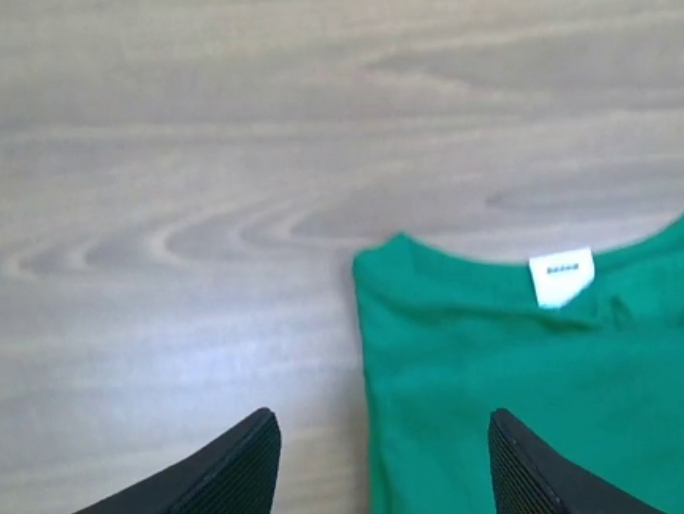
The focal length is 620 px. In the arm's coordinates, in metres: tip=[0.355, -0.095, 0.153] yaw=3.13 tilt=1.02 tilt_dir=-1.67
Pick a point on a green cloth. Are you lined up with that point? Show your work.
Green cloth: at (665, 379)
Spot straight below the gripper: (352, 419)
Error right in the image ≈ 0.146 m
Error up in the image ≈ 0.018 m
Image right, in the arm's axes = (cos(yaw), sin(yaw)) = (cos(3.13), sin(3.13)) = (-1.000, 0.012)
Image up, in the arm's axes = (-sin(yaw), cos(yaw)) = (-0.012, -1.000)
Move = error right · image right + error up · image up = 0.146 · (-1.000, 0.012) + 0.018 · (-0.012, -1.000) = (-0.146, -0.016) m
Goal = tip + move = (0.355, -0.095) + (-0.146, -0.016) = (0.209, -0.111) m
Distance to move = √((-0.146)² + (-0.016)²) = 0.147 m
Lined up (within 0.02 m)? 0.147 ≥ 0.02, so no
